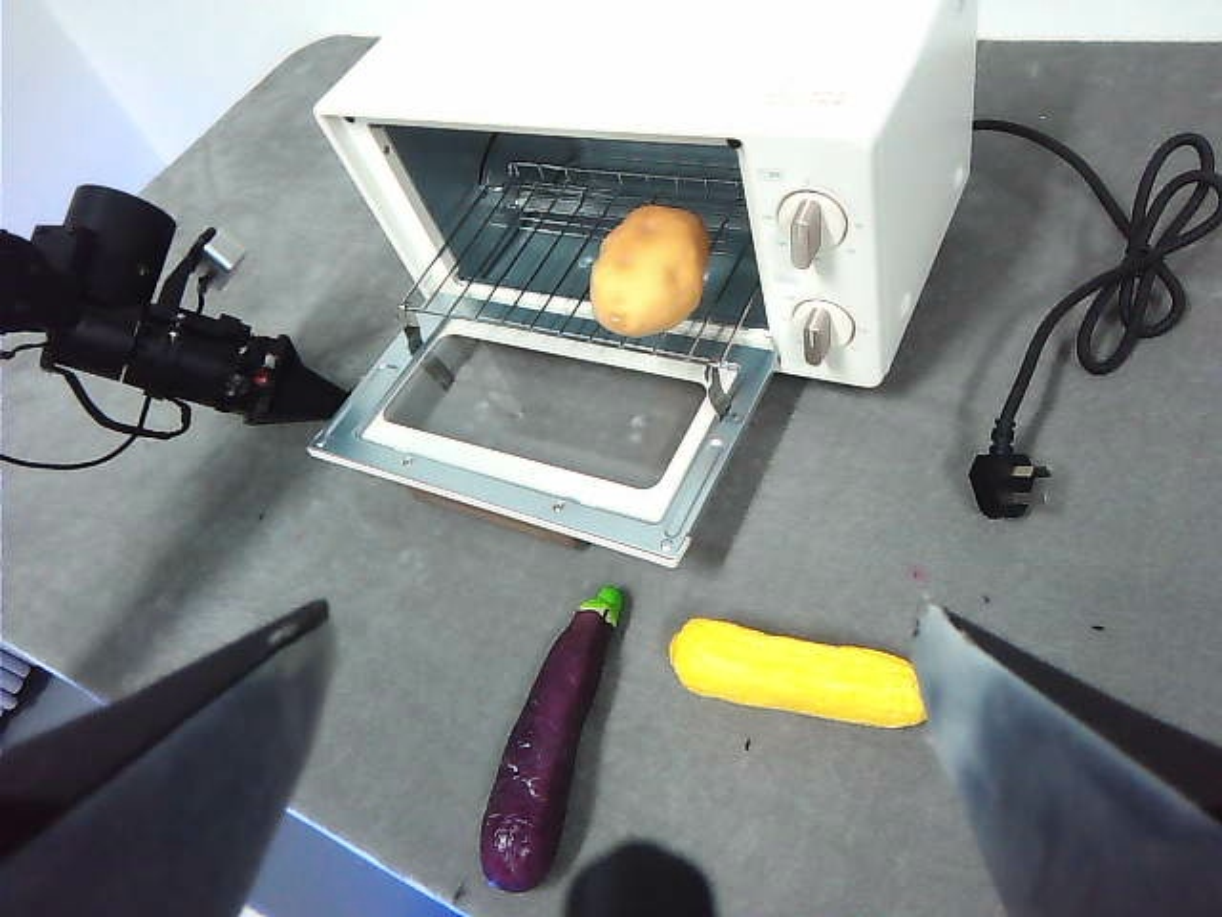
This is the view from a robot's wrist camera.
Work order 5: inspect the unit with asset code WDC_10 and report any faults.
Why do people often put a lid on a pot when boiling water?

A lid keeps the heat in, so the water boils faster.

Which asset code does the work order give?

The asset code is WDC_10.

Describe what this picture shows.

A robot's gripper looks over a grey table where a white toaster oven stands open with a potato on its rack, an eggplant and a yellow corn-like object lie in front, and another black robot arm is at the left.

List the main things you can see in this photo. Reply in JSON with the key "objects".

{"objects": ["white toaster oven", "wire rack", "potato", "eggplant", "yellow corn-like object", "black power cord with plug", "black robot arm", "gripper fingers", "grey table surface"]}

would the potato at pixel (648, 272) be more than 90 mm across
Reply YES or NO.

NO

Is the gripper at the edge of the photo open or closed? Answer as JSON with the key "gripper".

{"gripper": "open"}

